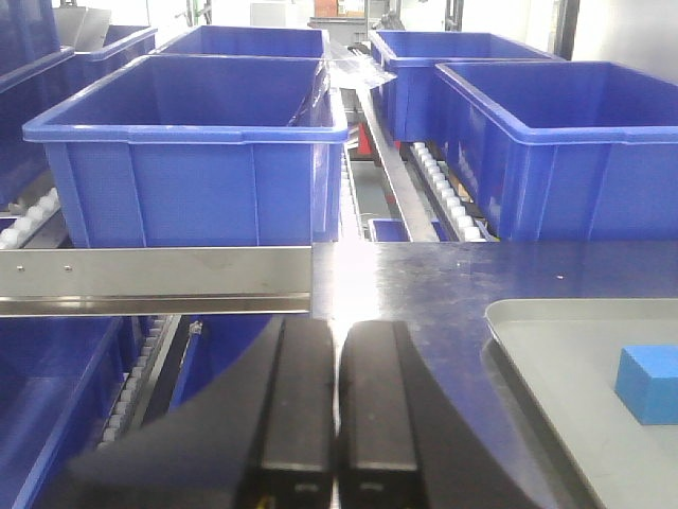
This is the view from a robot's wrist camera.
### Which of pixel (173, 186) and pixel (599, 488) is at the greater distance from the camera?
Pixel (173, 186)

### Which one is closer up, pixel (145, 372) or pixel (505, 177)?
Pixel (505, 177)

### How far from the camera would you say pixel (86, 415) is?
~0.945m

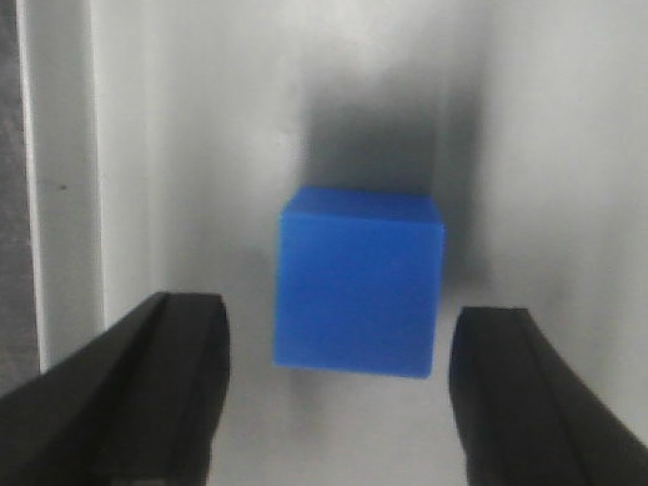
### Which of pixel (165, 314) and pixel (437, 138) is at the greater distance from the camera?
Pixel (437, 138)

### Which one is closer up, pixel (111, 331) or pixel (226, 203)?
Pixel (111, 331)

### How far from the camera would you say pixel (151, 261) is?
~0.170m

